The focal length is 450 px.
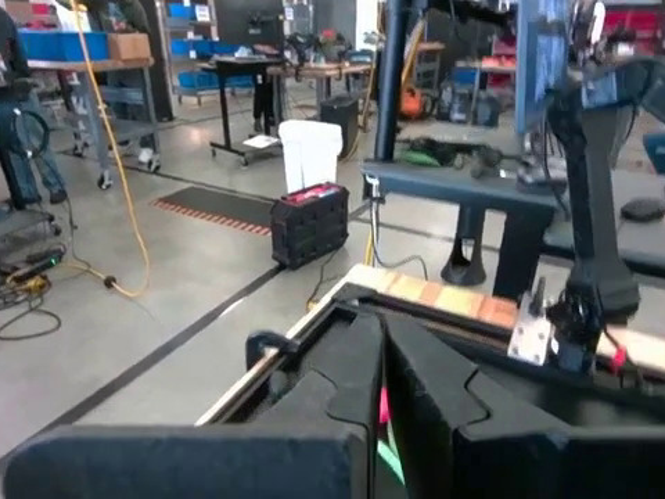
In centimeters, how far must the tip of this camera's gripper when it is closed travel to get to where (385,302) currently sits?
67.4

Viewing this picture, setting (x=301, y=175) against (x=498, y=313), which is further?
(x=301, y=175)

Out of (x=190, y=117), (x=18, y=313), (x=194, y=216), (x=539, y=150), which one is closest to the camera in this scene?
(x=539, y=150)

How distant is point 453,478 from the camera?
2.32 inches

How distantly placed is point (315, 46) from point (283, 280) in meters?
3.575

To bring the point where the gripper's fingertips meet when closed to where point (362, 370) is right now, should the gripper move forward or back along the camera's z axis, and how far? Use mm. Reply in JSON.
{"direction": "back", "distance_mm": 36}

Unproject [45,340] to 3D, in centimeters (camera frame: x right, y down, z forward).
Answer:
(-129.2, 40.8, 202.6)

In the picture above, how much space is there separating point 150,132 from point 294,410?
466.8 centimetres

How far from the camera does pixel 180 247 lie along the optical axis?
2867 mm

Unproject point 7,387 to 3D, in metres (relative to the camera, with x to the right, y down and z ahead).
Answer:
(-1.274, 0.541, 1.765)

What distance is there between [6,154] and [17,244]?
559 mm

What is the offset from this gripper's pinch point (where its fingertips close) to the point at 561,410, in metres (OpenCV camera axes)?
(0.284, 0.189, 0.459)

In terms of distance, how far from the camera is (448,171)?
102.4 centimetres

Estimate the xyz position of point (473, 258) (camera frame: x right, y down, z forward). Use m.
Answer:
(0.783, 0.050, 2.479)

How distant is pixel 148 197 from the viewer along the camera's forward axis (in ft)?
11.969

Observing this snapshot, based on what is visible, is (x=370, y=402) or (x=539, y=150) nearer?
(x=370, y=402)

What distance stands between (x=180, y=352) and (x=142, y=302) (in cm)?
50.3

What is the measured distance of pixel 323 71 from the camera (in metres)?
4.767

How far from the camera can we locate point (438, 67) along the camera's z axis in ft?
19.515

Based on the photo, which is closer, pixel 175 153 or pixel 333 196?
pixel 333 196

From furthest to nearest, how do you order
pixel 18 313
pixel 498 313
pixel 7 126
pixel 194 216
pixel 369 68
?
pixel 369 68 → pixel 194 216 → pixel 7 126 → pixel 18 313 → pixel 498 313

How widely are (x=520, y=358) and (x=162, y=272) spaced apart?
7.615 feet

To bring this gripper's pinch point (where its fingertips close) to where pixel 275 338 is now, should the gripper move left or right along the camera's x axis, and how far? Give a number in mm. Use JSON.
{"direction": "left", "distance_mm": 96}

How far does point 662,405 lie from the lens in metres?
0.558

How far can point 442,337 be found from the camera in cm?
69.3

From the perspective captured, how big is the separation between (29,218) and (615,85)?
133.42 inches

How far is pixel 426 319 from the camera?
738 millimetres
